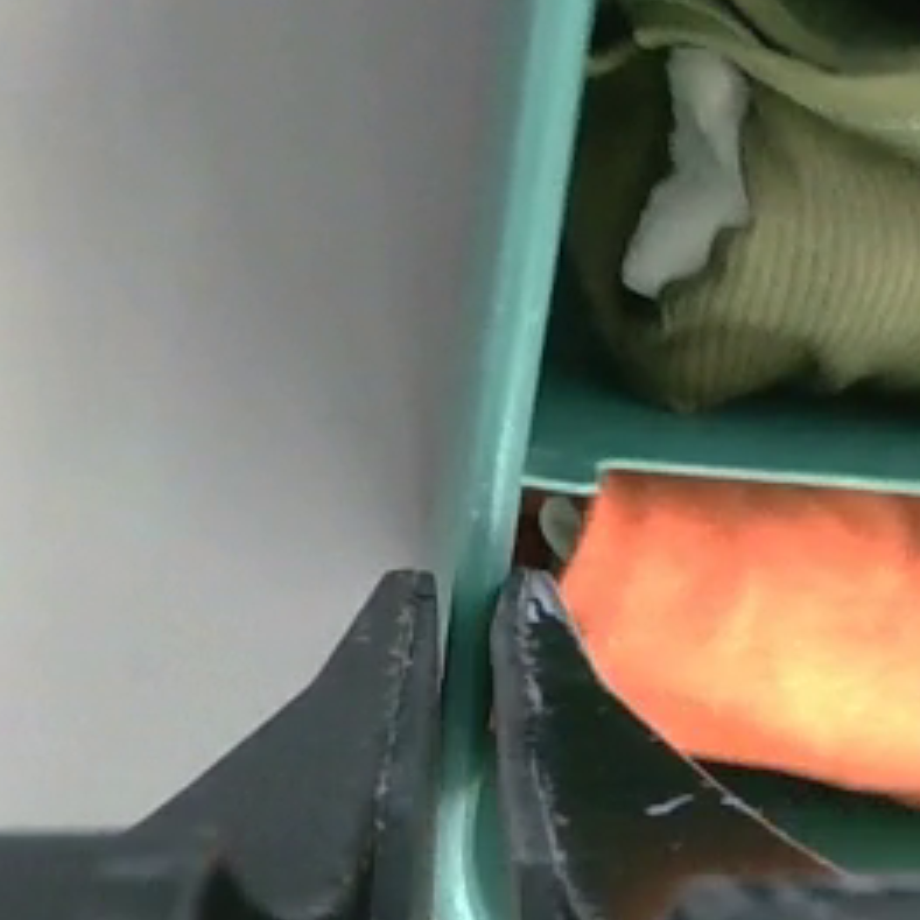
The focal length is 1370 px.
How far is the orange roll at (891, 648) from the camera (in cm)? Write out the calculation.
Actual span ~ 3.8 cm
Opposite edges: (878, 794), (906, 498)
Span in the image = sqrt((906 - 878)**2 + (794 - 498)**2) = 297 px
Distance = focal length * actual span / span in the image = 1370 * 3.8 / 297 = 17.5 cm
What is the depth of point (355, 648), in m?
0.119
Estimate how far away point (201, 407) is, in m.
0.212
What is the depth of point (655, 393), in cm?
17.2
